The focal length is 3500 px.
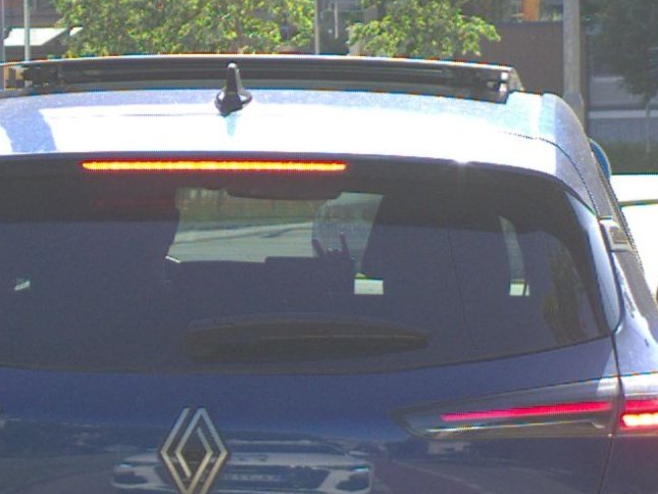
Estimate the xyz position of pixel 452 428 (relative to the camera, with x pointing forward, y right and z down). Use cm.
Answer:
(497, 18, 26)

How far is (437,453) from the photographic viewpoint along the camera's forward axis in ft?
16.1

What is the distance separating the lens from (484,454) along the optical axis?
504 centimetres

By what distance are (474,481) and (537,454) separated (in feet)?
0.44

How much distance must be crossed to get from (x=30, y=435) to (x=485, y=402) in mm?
656

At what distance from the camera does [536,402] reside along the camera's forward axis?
5.02 m

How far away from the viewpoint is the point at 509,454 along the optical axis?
5.05 metres

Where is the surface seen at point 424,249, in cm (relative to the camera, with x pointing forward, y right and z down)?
(523, 14, 0)

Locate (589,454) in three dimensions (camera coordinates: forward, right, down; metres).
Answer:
(5.02, 0.37, 0.29)

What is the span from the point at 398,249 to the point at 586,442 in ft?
1.38

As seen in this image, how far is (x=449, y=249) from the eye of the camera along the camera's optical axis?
5.24m

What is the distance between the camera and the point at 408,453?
16.3 feet

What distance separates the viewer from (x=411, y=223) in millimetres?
5192

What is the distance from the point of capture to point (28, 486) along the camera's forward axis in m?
5.00

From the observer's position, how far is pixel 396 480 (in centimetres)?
494
